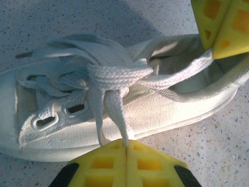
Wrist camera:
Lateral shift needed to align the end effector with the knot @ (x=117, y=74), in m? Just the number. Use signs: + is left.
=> +0.005
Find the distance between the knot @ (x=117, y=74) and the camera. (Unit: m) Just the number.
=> 0.071
